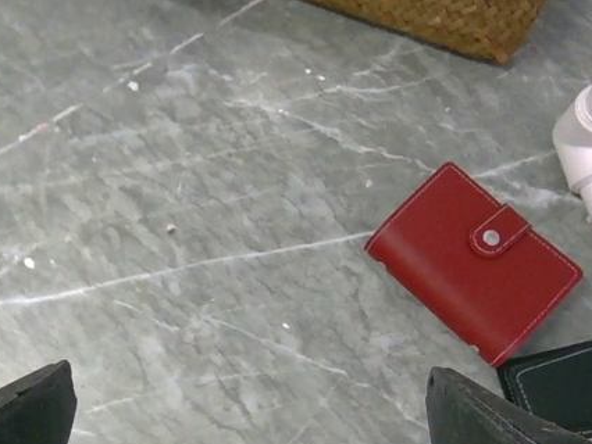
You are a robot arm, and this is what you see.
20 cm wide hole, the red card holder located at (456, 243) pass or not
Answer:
yes
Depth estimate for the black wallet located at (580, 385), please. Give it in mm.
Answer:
I'd estimate 331 mm.
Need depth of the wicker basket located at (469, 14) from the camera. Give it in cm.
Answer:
37.2 cm.
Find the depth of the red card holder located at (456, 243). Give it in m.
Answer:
The red card holder located at (456, 243) sits about 0.353 m away.
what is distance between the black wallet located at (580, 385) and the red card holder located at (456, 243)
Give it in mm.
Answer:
Approximately 104 mm.
